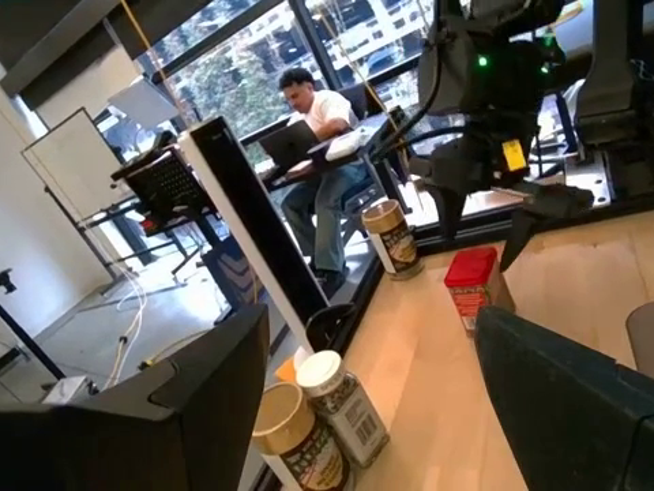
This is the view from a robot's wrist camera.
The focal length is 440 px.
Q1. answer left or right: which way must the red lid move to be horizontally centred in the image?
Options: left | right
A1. left

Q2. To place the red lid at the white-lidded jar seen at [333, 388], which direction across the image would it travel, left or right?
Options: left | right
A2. left

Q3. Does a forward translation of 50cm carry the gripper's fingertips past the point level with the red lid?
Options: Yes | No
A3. Yes

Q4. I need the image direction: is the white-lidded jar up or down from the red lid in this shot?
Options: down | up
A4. down

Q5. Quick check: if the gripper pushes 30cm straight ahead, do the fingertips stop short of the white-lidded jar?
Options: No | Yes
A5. No

